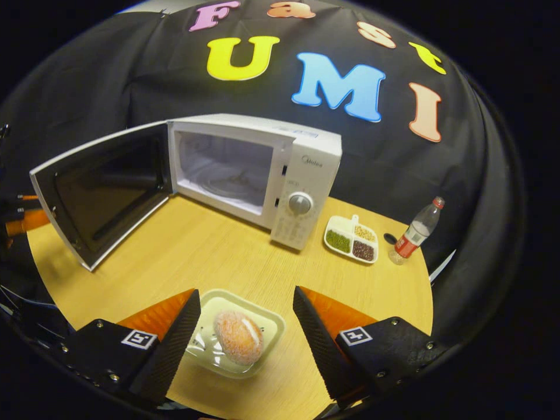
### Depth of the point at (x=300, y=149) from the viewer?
Roughly 282 mm from the viewpoint.

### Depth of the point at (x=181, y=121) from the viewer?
Roughly 344 mm from the viewpoint.

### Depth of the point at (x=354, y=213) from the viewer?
Roughly 606 mm from the viewpoint.

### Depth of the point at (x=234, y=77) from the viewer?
Roughly 543 mm from the viewpoint.

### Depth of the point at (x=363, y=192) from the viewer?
Roughly 697 mm from the viewpoint.

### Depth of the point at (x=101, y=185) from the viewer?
Roughly 216 mm from the viewpoint.

